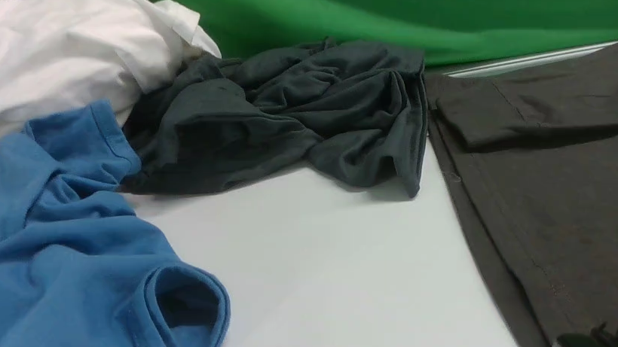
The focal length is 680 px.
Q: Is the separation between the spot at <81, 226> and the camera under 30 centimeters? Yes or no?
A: No
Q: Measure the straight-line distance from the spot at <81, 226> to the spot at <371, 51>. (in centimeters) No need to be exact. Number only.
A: 27
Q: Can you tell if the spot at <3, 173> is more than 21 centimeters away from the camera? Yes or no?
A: Yes
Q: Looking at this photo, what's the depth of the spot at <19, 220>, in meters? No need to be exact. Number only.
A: 0.43
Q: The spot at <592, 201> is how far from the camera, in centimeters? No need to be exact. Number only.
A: 43
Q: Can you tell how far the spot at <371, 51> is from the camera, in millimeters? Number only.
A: 569
